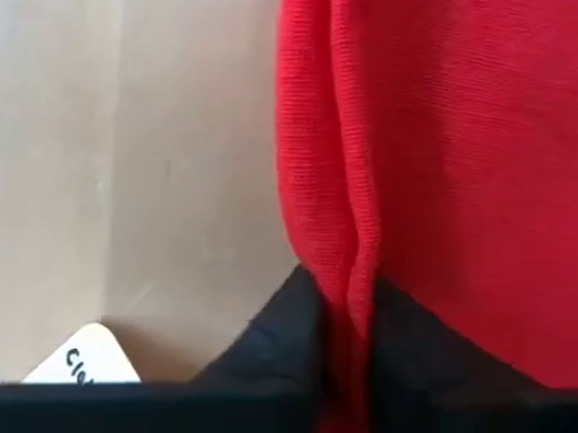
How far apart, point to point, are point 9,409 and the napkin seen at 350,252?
69 millimeters.
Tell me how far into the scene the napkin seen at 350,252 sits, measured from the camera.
96 millimeters.
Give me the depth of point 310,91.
95 millimeters.
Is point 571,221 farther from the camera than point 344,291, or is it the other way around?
Point 571,221.
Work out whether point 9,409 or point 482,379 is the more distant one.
Point 482,379.
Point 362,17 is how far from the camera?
98 millimeters.
